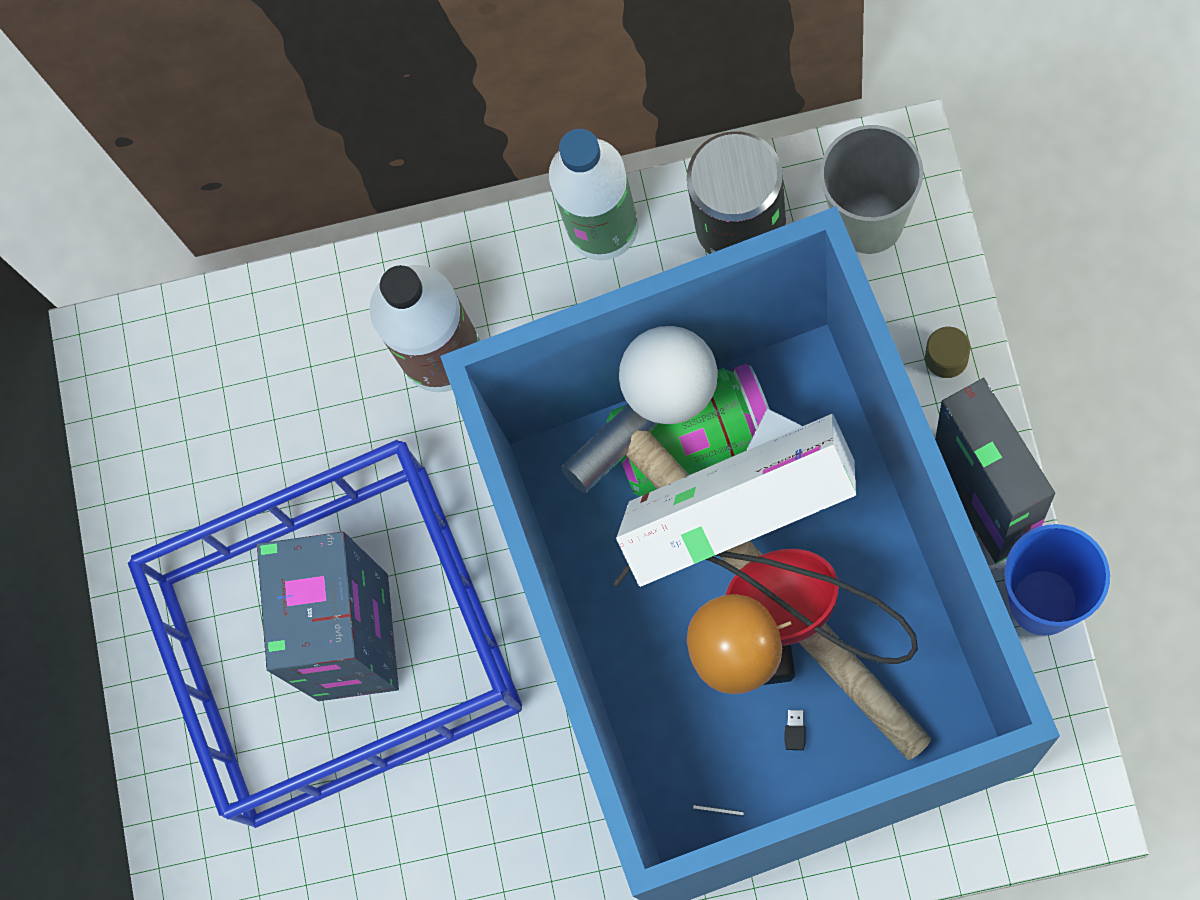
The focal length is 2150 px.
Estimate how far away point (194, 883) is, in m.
1.67
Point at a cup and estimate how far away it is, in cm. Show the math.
Position in the image: (872, 184)
Edges: (844, 132), (903, 228)
Size in pixels = √((903 − 844)² + (228 − 132)²) = 113 px
True size ≈ 8.8 cm
Distance from the camera = focal length × true size / size in pixels = 2150 × 8.8 / 113 = 167.4 cm
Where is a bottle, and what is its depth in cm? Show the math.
Position in the image: (593, 196)
Edges: (558, 205), (628, 182)
Size in pixels = √((628 − 558)² + (205 − 182)²) = 74 px
True size ≈ 5.7 cm
Distance from the camera = focal length × true size / size in pixels = 2150 × 5.7 / 74 = 165.6 cm
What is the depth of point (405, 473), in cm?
164.3
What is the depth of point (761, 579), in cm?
159.5
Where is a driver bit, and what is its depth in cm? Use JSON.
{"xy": [718, 810], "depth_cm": 163.2}
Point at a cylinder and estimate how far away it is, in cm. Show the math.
Position in the image: (947, 352)
Edges: (948, 327), (948, 377)
Size in pixels = 377 − 327 = 50 px
True size ≈ 3.9 cm
Distance from the camera = focal length × true size / size in pixels = 2150 × 3.9 / 50 = 167.7 cm
